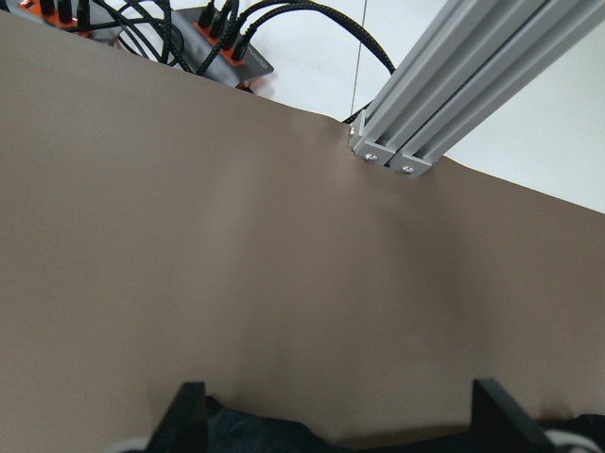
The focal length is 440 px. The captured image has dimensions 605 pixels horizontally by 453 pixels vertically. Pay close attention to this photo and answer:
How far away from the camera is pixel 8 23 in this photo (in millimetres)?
291

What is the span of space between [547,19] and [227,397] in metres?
0.262

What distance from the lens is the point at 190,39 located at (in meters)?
0.391

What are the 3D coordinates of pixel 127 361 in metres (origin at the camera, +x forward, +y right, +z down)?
(0.242, -0.097, 0.073)

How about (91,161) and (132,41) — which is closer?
(91,161)

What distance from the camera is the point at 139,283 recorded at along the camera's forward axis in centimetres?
26.1

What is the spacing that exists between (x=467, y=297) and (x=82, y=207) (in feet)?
0.911

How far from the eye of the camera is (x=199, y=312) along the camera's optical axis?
0.873 ft

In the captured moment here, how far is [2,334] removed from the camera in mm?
227

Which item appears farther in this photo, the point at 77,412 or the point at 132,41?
the point at 132,41

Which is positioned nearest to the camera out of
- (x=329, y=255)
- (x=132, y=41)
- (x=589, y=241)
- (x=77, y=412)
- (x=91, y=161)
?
(x=77, y=412)

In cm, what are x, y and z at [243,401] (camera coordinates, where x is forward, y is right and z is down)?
(25.4, -3.4, 10.0)

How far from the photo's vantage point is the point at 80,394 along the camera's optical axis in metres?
0.228

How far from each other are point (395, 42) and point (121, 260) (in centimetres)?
41.7

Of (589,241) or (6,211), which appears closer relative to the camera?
(6,211)

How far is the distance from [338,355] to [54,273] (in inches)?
6.96

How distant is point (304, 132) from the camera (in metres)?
0.341

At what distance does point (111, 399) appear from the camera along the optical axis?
0.760 feet

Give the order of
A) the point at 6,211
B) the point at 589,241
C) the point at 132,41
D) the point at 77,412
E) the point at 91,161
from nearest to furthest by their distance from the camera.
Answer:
the point at 77,412 < the point at 6,211 < the point at 91,161 < the point at 132,41 < the point at 589,241

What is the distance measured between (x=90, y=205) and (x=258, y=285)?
115 millimetres

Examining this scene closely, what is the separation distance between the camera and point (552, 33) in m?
0.224

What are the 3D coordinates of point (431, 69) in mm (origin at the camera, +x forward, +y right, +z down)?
(256, 75, -93)

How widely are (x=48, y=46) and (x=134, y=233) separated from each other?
145 millimetres
